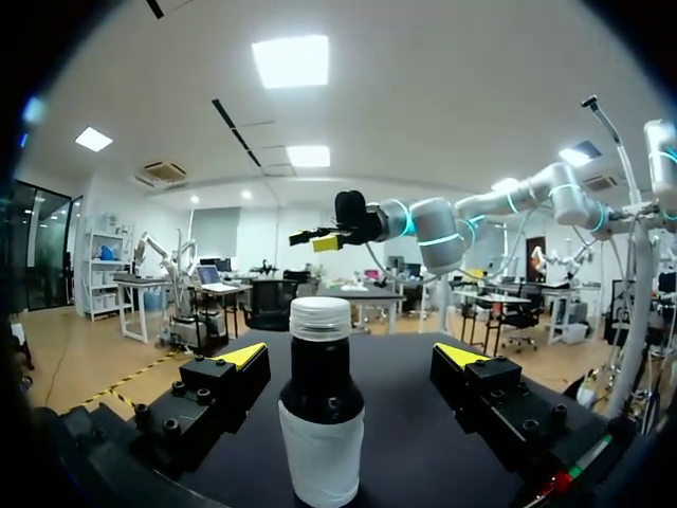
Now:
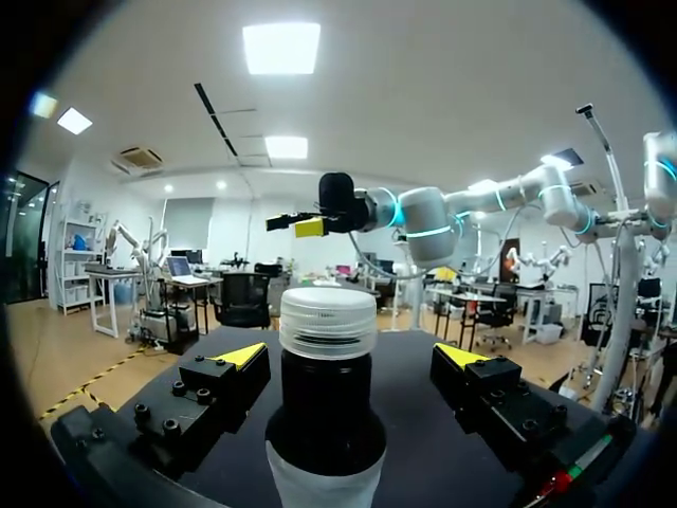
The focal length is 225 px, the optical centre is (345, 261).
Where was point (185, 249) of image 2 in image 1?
[214, 257]
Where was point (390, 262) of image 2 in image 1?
[418, 266]
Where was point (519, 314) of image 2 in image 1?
[546, 314]
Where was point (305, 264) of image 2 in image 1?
[333, 269]
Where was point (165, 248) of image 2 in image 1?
[194, 257]
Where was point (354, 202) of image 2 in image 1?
[366, 217]
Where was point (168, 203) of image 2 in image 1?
[195, 214]
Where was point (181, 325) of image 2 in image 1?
[211, 331]
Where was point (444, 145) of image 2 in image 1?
[463, 146]
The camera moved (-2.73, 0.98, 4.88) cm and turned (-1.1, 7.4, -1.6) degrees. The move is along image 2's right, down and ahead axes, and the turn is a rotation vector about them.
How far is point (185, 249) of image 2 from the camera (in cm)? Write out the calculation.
Match in image 1: (214, 257)
Lens distortion: too large to triangulate
Depth ≈ 405.5 cm
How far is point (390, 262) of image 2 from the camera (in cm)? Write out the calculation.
Match in image 1: (418, 266)
Lens distortion: small
With the camera's turn undone = (418, 266) rotated by (1.1, -7.4, 1.6) degrees = (387, 263)
Disparity in x = 387 − 390 = -3 px, too small to triangulate
Depth ≈ 473.3 cm
